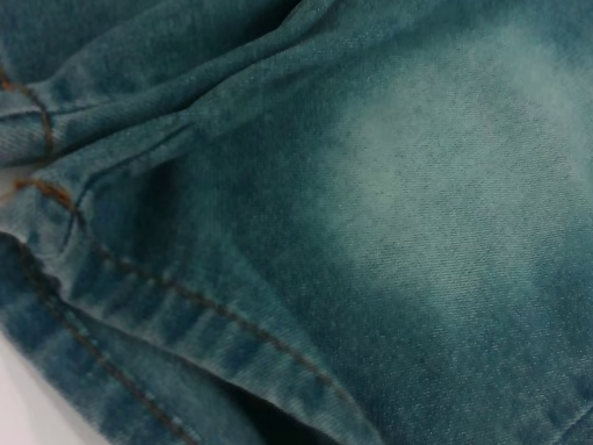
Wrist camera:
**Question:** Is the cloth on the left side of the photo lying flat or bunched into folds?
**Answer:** Bunched into folds

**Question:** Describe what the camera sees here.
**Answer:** A close-up of blue denim fabric fills nearly all of the view, with folds and seams sewn in brownish-orange thread on the left. A large pale faded area shows on the right, and a bit of a white surface is visible at the lower left.

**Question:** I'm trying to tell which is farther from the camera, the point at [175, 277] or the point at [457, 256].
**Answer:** point at [457, 256]

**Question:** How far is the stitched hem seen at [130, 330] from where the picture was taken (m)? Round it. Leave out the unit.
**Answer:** 0.19

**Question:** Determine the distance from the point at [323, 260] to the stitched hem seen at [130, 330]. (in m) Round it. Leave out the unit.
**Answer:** 0.06

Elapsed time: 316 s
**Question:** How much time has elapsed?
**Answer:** 316 s

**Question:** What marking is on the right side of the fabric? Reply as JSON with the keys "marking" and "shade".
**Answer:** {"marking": "faded patch", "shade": "pale"}

